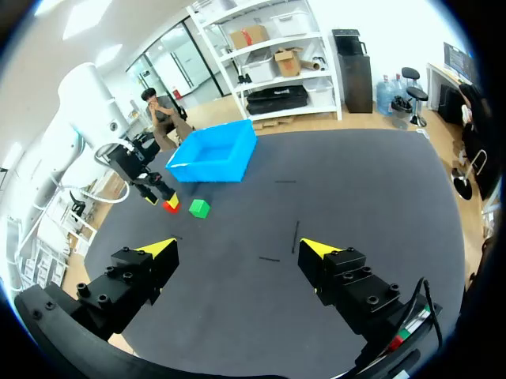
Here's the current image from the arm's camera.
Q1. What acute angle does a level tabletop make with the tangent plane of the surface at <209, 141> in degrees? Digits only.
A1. 86

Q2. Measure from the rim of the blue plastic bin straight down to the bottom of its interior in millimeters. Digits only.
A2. 70

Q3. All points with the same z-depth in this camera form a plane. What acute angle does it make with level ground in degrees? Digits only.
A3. 43

